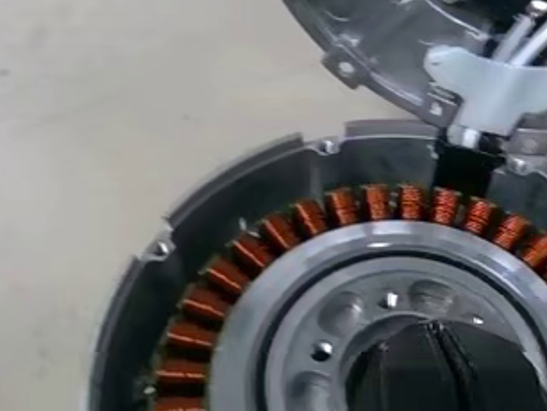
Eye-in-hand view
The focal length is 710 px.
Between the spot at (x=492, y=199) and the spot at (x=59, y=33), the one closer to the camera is the spot at (x=492, y=199).
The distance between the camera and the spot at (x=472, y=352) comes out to 7.7 cm.
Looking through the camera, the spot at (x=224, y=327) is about 11.3 cm away.
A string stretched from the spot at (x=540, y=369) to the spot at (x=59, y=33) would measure 14.1 cm.
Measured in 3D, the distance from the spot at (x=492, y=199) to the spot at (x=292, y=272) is 4.1 cm.
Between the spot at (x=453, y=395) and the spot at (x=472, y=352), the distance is 0.9 cm.
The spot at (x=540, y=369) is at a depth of 10.5 cm.
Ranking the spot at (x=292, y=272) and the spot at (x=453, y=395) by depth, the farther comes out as the spot at (x=292, y=272).
